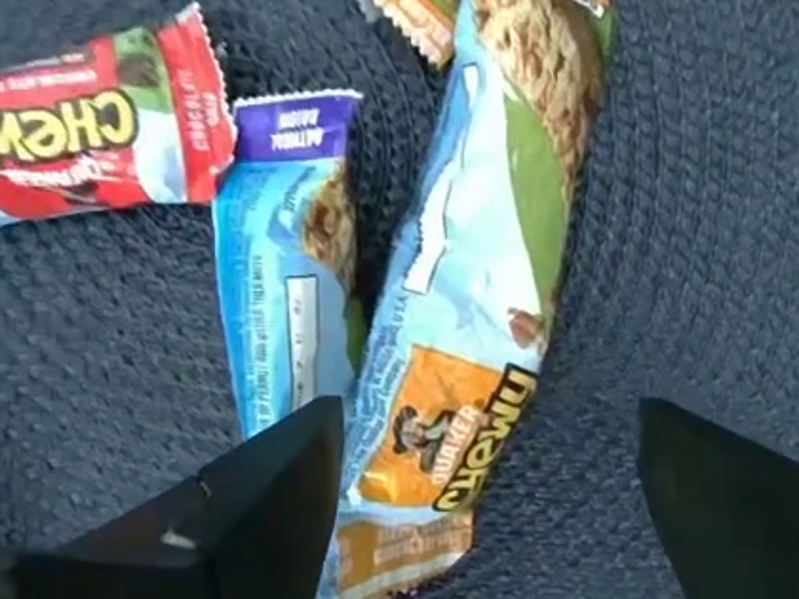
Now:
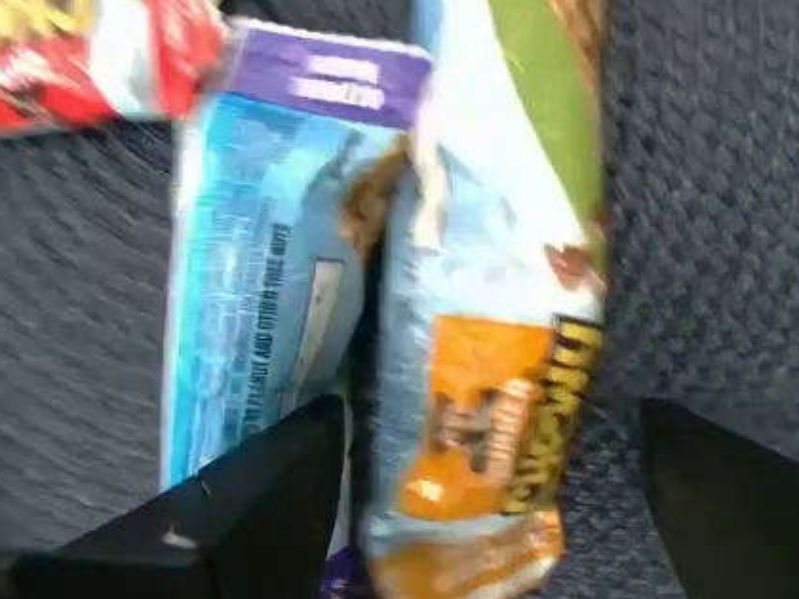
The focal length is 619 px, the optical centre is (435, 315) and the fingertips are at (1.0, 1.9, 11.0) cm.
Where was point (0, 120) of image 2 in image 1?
[55, 208]
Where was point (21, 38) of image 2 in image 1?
[78, 148]
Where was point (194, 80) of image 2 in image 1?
[216, 175]
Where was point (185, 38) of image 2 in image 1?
[209, 143]
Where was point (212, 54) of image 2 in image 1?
[229, 153]
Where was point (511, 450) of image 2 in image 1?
[455, 458]
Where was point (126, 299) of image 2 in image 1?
[154, 345]
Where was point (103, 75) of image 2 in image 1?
[141, 173]
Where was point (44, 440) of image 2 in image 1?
[85, 467]
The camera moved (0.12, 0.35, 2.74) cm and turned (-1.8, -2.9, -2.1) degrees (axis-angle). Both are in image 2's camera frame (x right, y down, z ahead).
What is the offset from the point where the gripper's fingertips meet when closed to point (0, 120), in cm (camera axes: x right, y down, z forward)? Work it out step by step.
In image 1: (55, 208)
Lens distortion: small
With the camera's turn undone = (55, 208) rotated by (1.8, 2.9, 2.1) degrees = (99, 178)
Disparity in x = 99 - 0 = 99 px
Pixels from centre = 99 - 435 = -336 px
Depth = (focal length · move right - pixels from centre · move ahead) / disparity = (619 · 0.12 - (-336) · 2.74) / 99 = (74.28 - (-920.64)) / 99 = 994.92 / 99 = 10.0 cm
Right of the camera = (x - centre x) · depth / focal length = (0 - 435) · 10.0 / 619 = -7.0 cm
Down from the camera = (y - centre y) · depth / focal length = (120 - 315) · 10.0 / 619 = -3.2 cm
Offset = (right, down, depth) - fingertips = (-7.0, -3.2, 10.0) - (1.0, 1.9, 11.0) = (-8.0, -5.1, -1.0) cm
If I closed now, would that point be between the fingertips? no
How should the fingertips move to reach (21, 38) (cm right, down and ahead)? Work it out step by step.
In image 1: (78, 148)
Lens distortion: small
With the camera's turn undone = (78, 148) rotated by (1.8, 2.9, 2.1) degrees = (122, 120)
Disparity in x = 122 - 21 = 101 px
Pixels from centre = 122 - 435 = -313 px
Depth = (focal length · move right - pixels from centre · move ahead) / disparity = (619 · 0.12 - (-313) · 2.74) / 101 = (74.28 - (-857.62)) / 101 = 931.9 / 101 = 9.2 cm
Right of the camera = (x - centre x) · depth / focal length = (21 - 435) · 9.2 / 619 = -6.2 cm
Down from the camera = (y - centre y) · depth / focal length = (38 - 315) · 9.2 / 619 = -4.1 cm
Offset = (right, down, depth) - fingertips = (-6.2, -4.1, 9.2) - (1.0, 1.9, 11.0) = (-7.2, -6.0, -1.8) cm
If I closed now, would that point be between the fingertips? no
